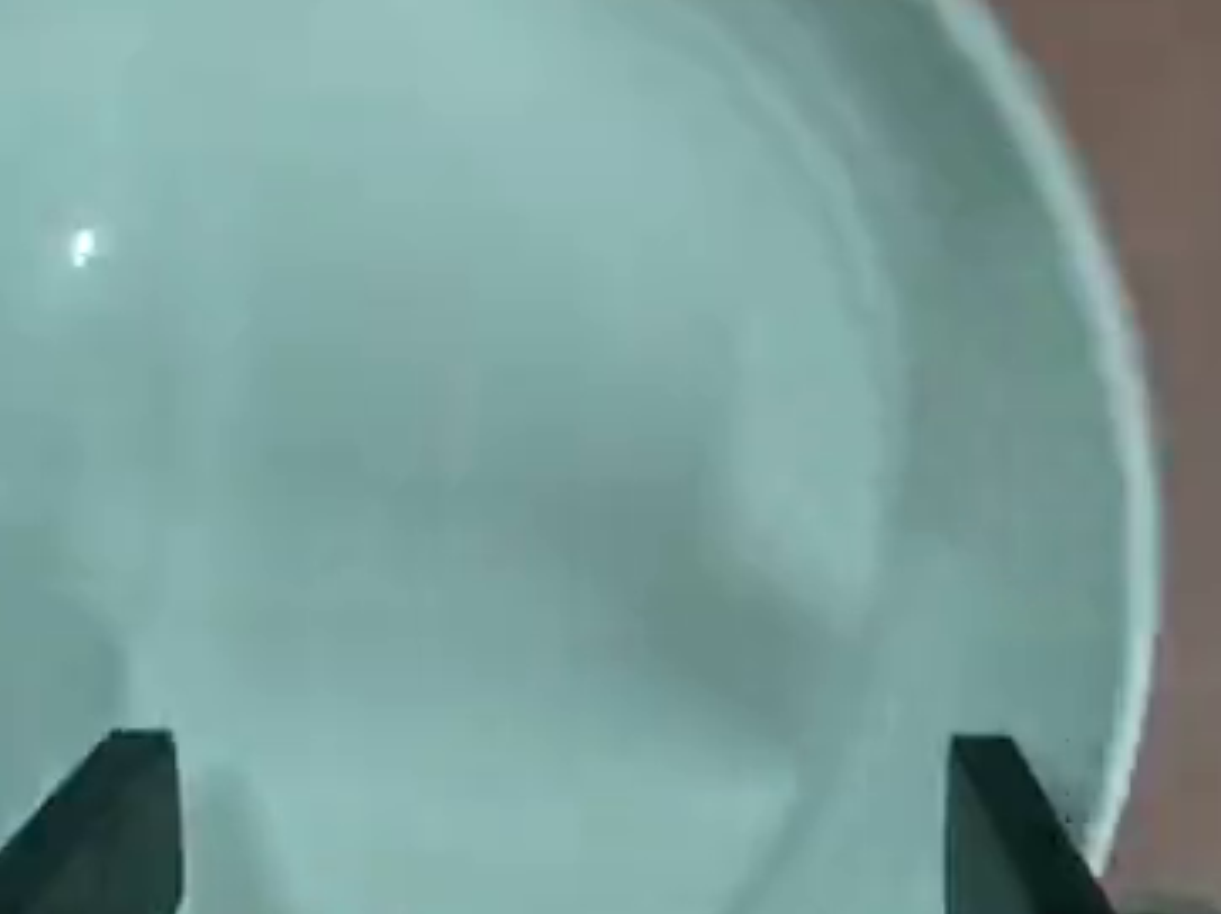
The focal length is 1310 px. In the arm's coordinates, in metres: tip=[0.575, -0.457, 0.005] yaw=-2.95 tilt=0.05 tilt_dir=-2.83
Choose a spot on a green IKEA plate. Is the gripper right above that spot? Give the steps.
Green IKEA plate: at (301, 210)
Where the gripper would land: (572, 716)
Gap right in the image ≈ -0.031 m
Gap up in the image ≈ 0.064 m
Image right, in the arm's axes = (cos(yaw), sin(yaw)) = (cos(-2.95), sin(-2.95)) = (-0.982, -0.190)
Image up, in the arm's axes = (-sin(yaw), cos(yaw)) = (0.190, -0.982)
Move = gap right * image right + gap up * image up = -0.031 * (-0.982, -0.190) + 0.064 * (0.190, -0.982) = (0.043, -0.057) m
New position = tip + move = (0.575, -0.457) + (0.043, -0.057) = (0.618, -0.514) m
Distance to move = sqrt(0.043^2 + (-0.057)^2) = 0.071 m
Lined up (within 0.02 m)? 0.071 >= 0.02, so no
